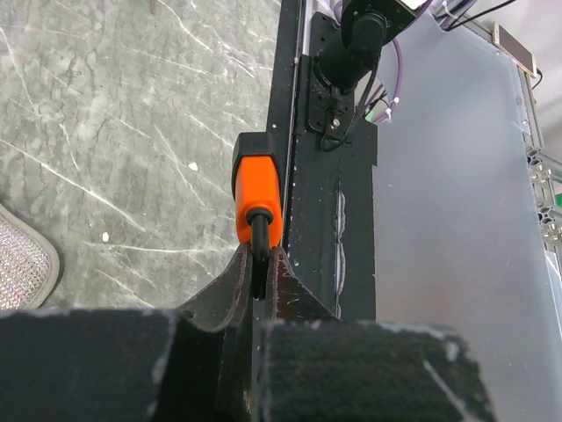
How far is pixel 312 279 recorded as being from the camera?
36.9 centimetres

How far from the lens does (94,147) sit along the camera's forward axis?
309mm

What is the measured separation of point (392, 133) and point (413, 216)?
125mm

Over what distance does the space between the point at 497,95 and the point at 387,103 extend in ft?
1.094

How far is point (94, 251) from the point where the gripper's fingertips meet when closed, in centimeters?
20.2

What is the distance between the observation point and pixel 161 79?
0.358 m

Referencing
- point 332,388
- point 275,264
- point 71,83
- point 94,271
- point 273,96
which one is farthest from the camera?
point 273,96

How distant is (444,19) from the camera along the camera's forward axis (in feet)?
2.123

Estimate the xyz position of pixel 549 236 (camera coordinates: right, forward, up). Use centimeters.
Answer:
(48.3, 60.9, -4.2)

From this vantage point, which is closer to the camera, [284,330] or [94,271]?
[284,330]

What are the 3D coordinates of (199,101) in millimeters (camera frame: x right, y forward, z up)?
(-87, 371, 121)

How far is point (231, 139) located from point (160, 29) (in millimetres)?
145

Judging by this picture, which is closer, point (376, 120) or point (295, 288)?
point (295, 288)

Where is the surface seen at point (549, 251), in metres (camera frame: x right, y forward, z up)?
(0.474, 0.598, -0.066)

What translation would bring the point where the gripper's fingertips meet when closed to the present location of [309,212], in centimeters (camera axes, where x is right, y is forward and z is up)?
(4.0, 24.3, 1.9)

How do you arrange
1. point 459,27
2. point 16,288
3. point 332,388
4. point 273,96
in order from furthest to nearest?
point 459,27, point 273,96, point 16,288, point 332,388

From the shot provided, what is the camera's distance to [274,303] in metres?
0.085

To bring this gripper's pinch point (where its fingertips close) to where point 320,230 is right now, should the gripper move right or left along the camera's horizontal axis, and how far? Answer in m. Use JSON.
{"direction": "right", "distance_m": 0.051}

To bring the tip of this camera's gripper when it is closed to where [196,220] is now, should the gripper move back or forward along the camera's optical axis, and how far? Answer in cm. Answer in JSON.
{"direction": "forward", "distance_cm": 18.3}

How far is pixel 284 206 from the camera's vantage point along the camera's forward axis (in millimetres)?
387

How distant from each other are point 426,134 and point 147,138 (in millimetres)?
411

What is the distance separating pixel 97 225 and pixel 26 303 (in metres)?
0.077

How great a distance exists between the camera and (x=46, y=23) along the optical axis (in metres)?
0.321

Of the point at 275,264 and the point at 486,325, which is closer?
the point at 275,264

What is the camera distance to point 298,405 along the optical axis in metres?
0.029

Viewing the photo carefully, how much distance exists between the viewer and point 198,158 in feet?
1.153

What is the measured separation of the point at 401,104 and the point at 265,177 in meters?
0.453
